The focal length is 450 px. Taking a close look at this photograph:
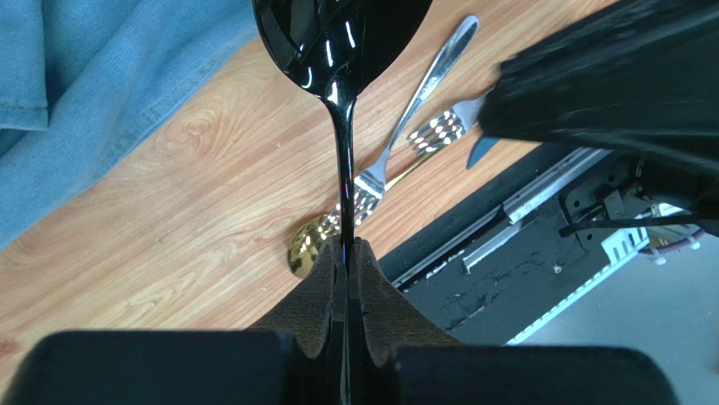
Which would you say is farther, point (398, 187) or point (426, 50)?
point (398, 187)

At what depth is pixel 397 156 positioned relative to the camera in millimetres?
346

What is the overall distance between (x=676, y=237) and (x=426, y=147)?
0.986ft

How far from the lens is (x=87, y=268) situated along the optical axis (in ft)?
0.994

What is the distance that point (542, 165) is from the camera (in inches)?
15.67

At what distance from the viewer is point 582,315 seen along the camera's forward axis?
456 mm

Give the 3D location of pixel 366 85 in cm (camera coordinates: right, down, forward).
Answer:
(0.2, -3.0, 11.2)

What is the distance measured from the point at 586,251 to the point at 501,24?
229 millimetres

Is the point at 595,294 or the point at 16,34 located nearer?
the point at 16,34

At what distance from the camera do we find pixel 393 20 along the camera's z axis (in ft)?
0.350

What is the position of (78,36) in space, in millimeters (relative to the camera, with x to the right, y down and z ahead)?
(-158, -94, 245)

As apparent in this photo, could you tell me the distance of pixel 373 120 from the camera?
1.087 feet

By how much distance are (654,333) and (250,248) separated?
0.453 meters

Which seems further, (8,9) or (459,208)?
(459,208)

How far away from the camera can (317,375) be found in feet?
0.155

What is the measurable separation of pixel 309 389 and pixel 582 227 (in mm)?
417

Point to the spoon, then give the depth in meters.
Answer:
[348,14], 0.105 meters

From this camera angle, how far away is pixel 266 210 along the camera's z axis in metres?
0.328
